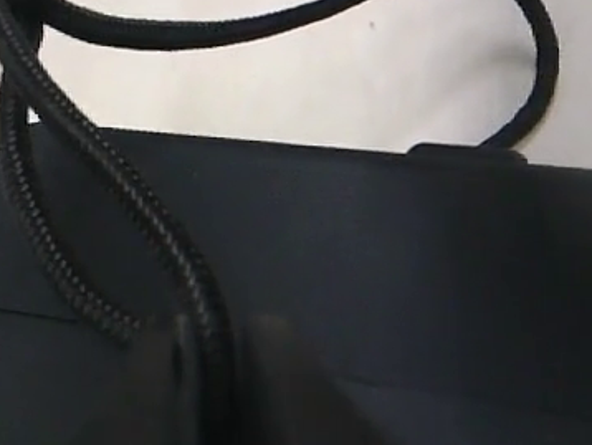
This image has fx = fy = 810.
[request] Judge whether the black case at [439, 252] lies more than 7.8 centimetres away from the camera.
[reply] Yes
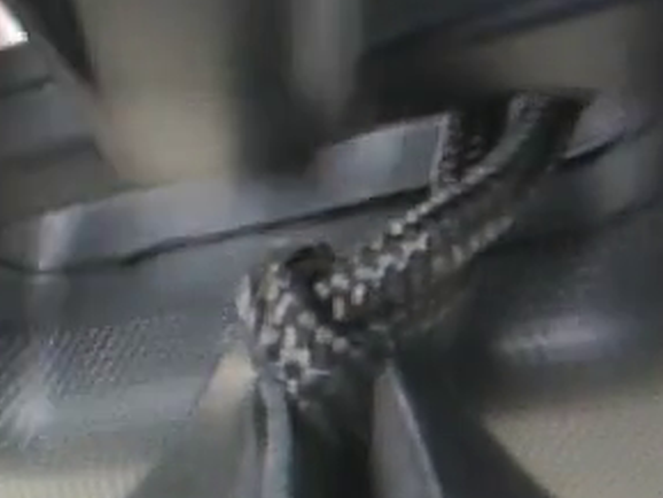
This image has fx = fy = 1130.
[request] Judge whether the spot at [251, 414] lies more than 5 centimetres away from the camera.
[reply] Yes
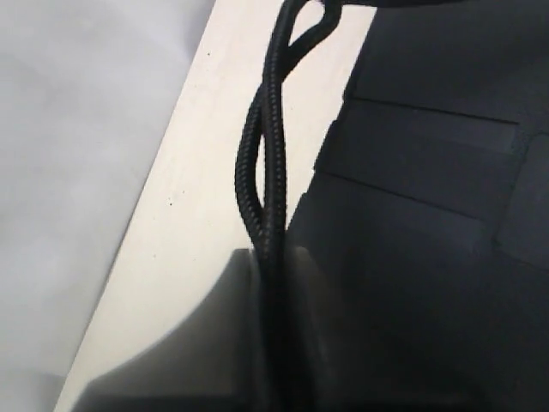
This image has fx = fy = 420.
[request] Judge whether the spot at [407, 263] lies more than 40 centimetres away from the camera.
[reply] No
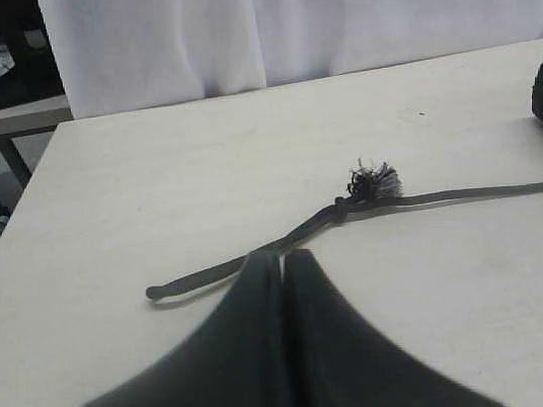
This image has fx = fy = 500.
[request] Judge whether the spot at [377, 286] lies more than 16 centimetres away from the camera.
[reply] Yes
